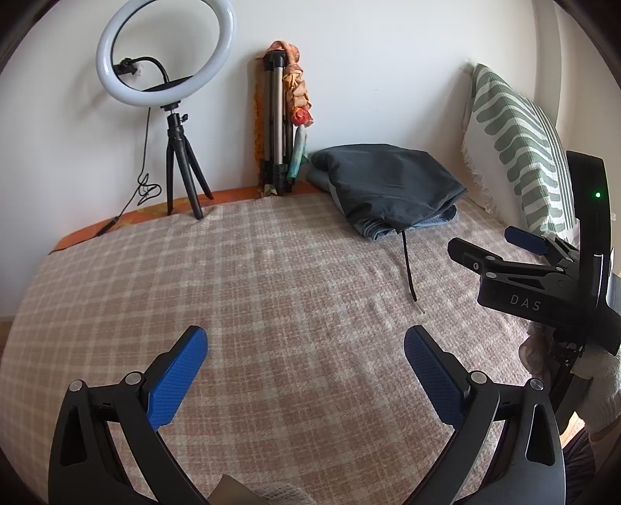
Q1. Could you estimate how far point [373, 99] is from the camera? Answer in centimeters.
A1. 44.8 cm.

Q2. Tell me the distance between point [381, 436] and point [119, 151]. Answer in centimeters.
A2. 64.3 cm.

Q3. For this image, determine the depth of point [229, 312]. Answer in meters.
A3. 0.260 m.

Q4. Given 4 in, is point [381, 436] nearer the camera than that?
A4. No.

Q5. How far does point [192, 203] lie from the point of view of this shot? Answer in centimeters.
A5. 39.8 cm.

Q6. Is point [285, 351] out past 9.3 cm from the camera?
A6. Yes.

